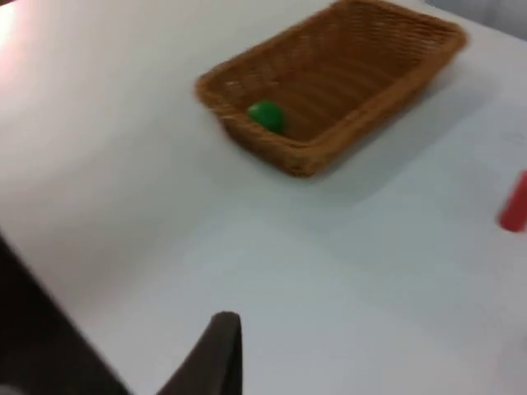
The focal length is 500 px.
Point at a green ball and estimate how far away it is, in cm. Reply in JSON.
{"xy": [265, 115], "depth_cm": 54.8}
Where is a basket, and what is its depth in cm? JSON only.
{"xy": [329, 148], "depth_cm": 50.0}
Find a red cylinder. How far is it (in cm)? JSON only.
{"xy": [515, 205], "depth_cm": 46.8}
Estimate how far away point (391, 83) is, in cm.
63.0
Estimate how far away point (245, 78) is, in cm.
61.3
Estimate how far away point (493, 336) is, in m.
0.412
